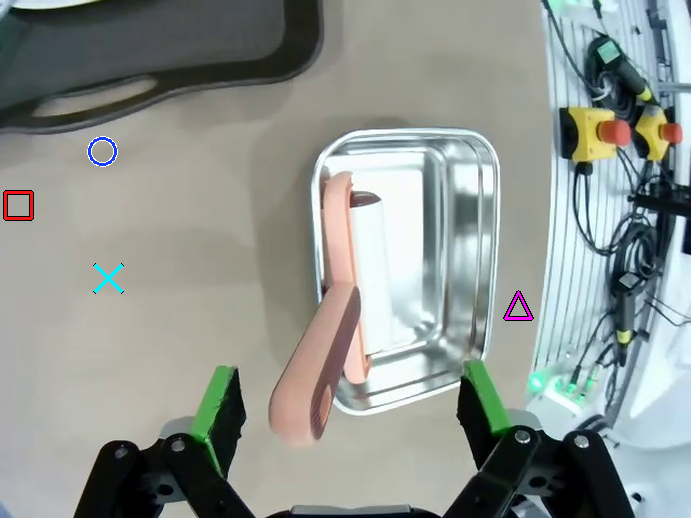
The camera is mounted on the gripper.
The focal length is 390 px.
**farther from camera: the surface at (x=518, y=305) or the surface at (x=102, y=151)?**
the surface at (x=518, y=305)

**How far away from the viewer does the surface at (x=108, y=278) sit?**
around 23.2 centimeters

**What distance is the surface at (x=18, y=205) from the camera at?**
around 19.6 centimeters

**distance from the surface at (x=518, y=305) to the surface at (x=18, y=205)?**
around 43.0 centimeters

